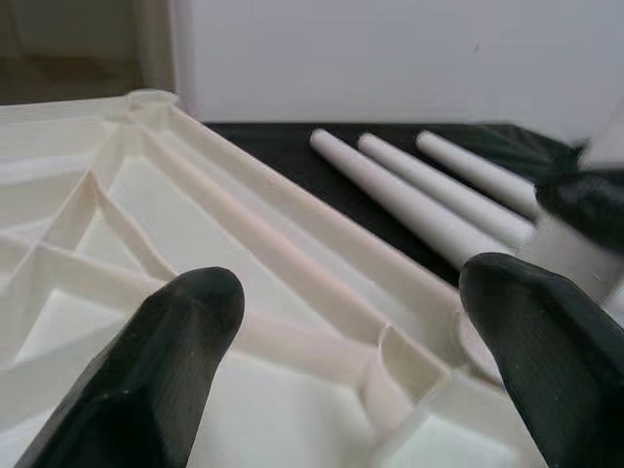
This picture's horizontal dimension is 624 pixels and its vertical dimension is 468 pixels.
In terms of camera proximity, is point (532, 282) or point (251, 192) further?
point (251, 192)

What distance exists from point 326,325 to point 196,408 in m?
0.12

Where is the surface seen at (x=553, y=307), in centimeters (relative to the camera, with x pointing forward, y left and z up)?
(6.9, -4.2, -1.3)

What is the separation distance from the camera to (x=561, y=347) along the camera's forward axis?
0.218 ft

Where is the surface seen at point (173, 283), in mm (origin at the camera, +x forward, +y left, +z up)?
(85, 31, -11)

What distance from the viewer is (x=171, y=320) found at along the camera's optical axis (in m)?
0.07

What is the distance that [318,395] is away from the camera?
162mm

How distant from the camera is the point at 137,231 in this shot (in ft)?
0.74

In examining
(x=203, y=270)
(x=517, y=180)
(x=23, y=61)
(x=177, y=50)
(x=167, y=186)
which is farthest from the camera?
(x=23, y=61)

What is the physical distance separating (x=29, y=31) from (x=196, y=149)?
2.516 ft

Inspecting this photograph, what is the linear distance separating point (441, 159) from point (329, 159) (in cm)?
13.1

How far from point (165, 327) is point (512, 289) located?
0.07 m

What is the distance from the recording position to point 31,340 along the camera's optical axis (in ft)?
0.57

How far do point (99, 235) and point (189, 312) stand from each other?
189 mm

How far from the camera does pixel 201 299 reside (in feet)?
0.26

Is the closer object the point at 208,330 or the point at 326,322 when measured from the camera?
the point at 208,330

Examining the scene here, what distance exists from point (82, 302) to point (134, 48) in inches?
31.01

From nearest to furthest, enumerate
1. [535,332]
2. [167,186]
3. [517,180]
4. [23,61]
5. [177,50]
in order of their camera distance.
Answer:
[535,332]
[167,186]
[517,180]
[177,50]
[23,61]

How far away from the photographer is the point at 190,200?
0.27m

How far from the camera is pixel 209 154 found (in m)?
0.32

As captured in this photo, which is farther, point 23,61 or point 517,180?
point 23,61

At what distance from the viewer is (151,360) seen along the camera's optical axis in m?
0.06

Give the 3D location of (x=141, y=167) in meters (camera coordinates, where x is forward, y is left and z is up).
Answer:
(0.306, 0.134, 0.050)
